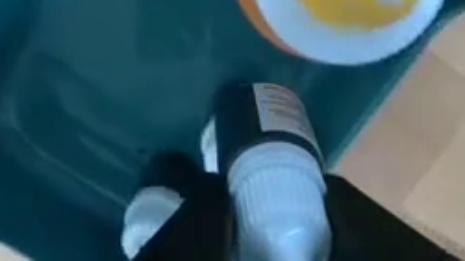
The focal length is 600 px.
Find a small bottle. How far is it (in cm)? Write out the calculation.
Location: (267, 149)
Endpoints: (234, 197), (323, 183)
Apparent span = √((323 − 234)² + (197 − 183)²) = 90 px
Actual span ≈ 1.5 cm
Depth = focal length × actual span ÷ apparent span = 600 × 1.5 ÷ 90 = 10.0 cm
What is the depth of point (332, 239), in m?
0.088
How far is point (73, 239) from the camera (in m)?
0.185
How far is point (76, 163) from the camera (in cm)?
20.0
